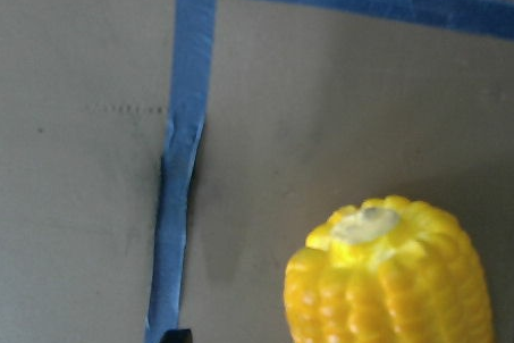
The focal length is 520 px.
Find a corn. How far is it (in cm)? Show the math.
Location: (389, 312)
Endpoints: (292, 335), (489, 301)
Apparent size = sqrt((489 - 292)^2 + (335 - 301)^2) = 200 px
Actual size ≈ 4.8 cm
Distance = focal length * actual size / apparent size = 520 * 4.8 / 200 = 12.5 cm
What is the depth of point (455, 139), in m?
0.148
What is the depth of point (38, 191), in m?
0.150
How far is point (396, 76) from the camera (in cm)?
14.1
